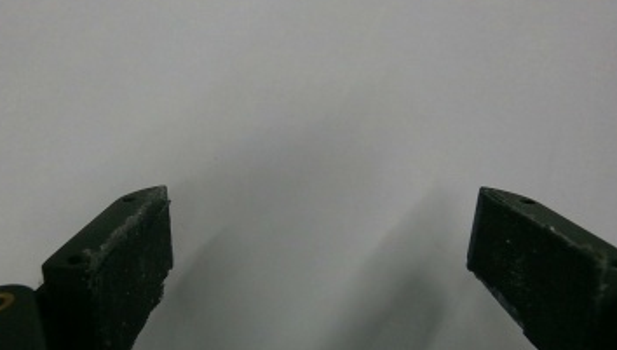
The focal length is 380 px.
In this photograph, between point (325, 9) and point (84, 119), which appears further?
point (325, 9)

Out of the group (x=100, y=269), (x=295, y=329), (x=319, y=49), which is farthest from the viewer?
(x=319, y=49)

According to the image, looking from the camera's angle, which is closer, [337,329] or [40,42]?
[337,329]

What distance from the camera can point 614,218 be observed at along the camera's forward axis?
0.451ft

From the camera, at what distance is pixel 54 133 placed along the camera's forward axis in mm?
137

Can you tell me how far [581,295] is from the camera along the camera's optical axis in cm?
7.2

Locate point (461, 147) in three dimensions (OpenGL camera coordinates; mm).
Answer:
(58, 11, -147)

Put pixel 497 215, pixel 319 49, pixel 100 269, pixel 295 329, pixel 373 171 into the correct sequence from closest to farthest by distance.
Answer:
1. pixel 100 269
2. pixel 497 215
3. pixel 295 329
4. pixel 373 171
5. pixel 319 49

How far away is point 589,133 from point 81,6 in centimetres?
22.4

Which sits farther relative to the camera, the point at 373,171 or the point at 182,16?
the point at 182,16

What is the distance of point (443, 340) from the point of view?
0.115 meters

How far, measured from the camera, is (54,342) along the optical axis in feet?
0.200

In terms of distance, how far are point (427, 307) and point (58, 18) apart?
0.193 metres

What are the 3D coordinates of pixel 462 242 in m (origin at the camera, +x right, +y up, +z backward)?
(0.052, -0.023, -0.129)

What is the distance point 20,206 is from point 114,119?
0.145 ft

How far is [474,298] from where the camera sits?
0.121m

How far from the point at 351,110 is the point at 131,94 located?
0.287 feet

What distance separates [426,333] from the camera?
116 mm

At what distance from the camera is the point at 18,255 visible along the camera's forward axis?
0.376 ft

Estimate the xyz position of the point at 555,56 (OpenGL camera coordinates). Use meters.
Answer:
(0.108, 0.052, -0.172)

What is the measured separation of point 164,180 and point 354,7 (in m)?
0.118

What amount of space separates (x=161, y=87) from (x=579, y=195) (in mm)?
163

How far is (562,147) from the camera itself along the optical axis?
0.150 metres
